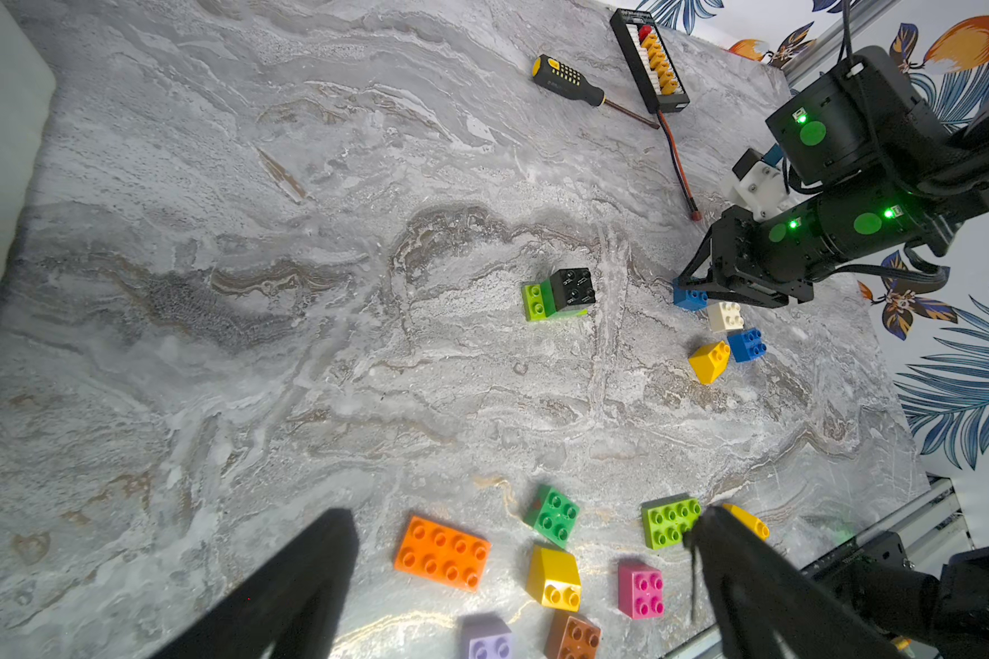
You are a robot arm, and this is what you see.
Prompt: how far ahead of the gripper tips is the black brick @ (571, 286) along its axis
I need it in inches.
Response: Looks like 9.9in.

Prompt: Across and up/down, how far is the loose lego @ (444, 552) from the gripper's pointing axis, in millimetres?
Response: Aligning the claw with the loose lego @ (444, 552) in the end effector's frame takes 60mm to the left and 175mm down.

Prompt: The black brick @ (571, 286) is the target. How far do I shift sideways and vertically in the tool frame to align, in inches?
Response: To center the black brick @ (571, 286) on the tool axis, the gripper moves 1.5in to the right and 1.6in down.

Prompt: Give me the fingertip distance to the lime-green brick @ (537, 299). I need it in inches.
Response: Looks like 10.7in.

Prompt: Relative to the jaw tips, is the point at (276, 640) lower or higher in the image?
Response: The point at (276, 640) is lower in the image.

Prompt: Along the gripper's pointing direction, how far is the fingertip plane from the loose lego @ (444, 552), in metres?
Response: It's 0.107m.

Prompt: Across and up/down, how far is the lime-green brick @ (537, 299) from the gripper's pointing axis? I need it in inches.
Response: Move the gripper 0.3in to the right and 2.3in down.

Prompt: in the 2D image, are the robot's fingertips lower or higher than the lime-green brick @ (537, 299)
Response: In the 2D image, the robot's fingertips appear lower than the lime-green brick @ (537, 299).

